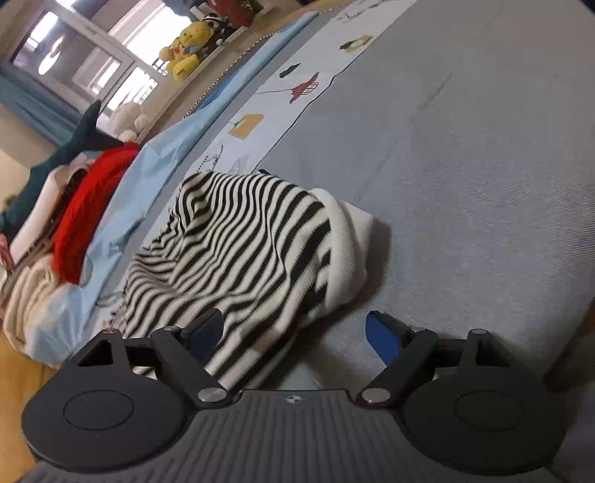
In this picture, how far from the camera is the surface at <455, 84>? 7.6 inches
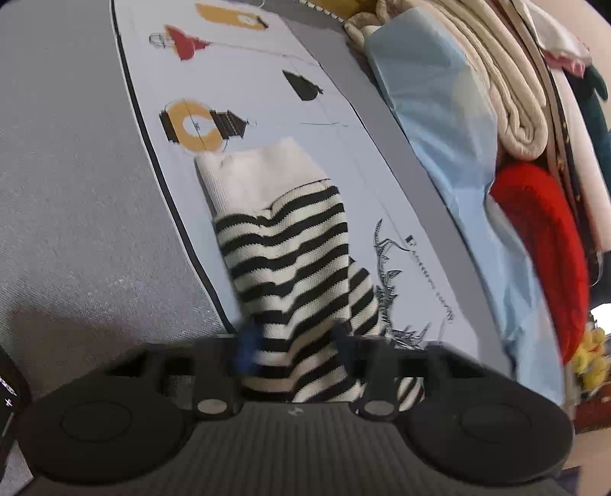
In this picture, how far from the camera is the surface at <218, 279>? 7.2 inches
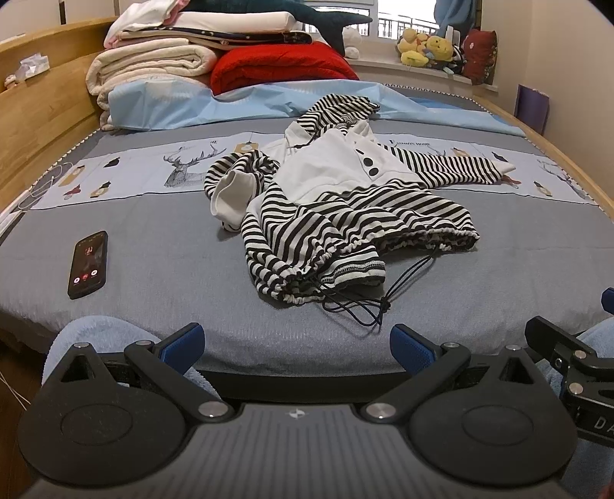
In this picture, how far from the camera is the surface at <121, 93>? 32.8 inches
